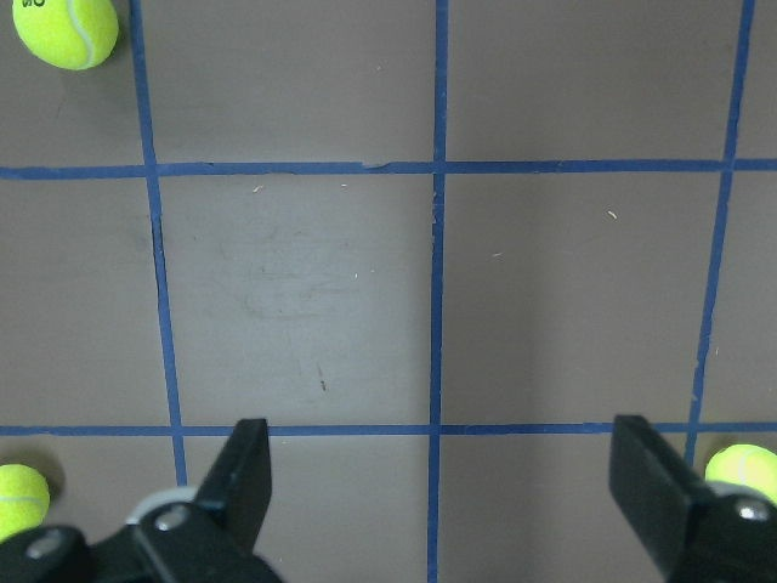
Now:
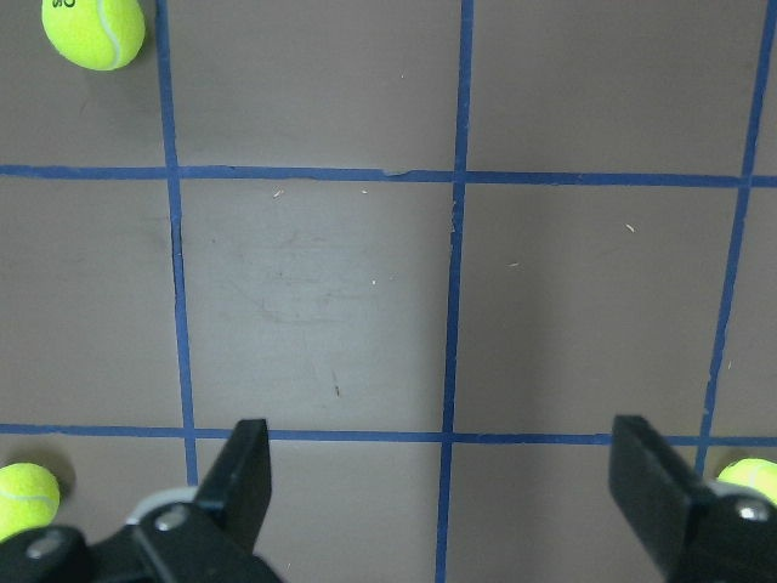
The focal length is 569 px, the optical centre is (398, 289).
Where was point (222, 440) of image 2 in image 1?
[212, 438]
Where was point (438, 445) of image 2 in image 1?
[426, 437]
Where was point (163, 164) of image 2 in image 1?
[141, 162]
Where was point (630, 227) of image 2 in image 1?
[613, 214]
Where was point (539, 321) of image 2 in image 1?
[524, 311]
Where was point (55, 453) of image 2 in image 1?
[43, 454]
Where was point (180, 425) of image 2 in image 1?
[167, 424]
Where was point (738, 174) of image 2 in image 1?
[720, 158]
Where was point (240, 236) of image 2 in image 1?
[221, 232]
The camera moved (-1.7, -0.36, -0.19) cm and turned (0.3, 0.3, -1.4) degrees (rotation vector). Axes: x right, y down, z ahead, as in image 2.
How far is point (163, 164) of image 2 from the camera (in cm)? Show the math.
Match in image 1: (141, 162)
Lens distortion: small
With the camera's turn undone = (141, 162) rotated by (-0.3, -0.3, 1.4) degrees = (141, 159)
Shift in x = 141 - 163 = -22 px
Pixels from centre = 141 - 398 = -257 px
Depth = (focal length · move right - pixels from centre · move ahead) / shift = (569 · (-1.7) - (-257) · (-0.19)) / (-22) = (-967.3 - 48.83) / (-22) = -1016.13 / (-22) = 46.2 cm
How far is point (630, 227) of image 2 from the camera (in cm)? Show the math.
Match in image 1: (613, 214)
Lens distortion: small
With the camera's turn undone = (613, 214) rotated by (-0.3, -0.3, 1.4) degrees = (611, 222)
Shift in x = 611 - 630 = -19 px
Pixels from centre = 611 - 398 = 213 px
Depth = (focal length · move right - pixels from centre · move ahead) / shift = (569 · (-1.7) - 213 · (-0.19)) / (-19) = (-967.3 - (-40.47)) / (-19) = -926.83 / (-19) = 48.8 cm
